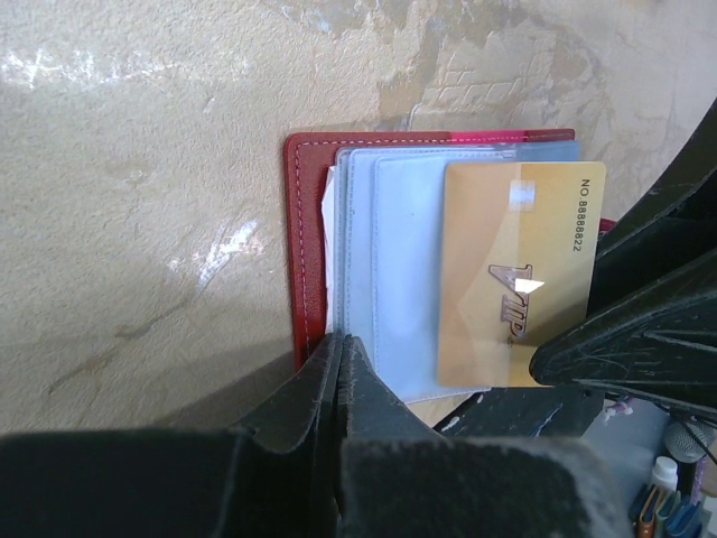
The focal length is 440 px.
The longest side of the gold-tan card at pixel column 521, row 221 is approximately 8 centimeters.
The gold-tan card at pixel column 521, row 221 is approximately 5 centimeters in width.
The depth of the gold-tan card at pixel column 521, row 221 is 15 centimeters.
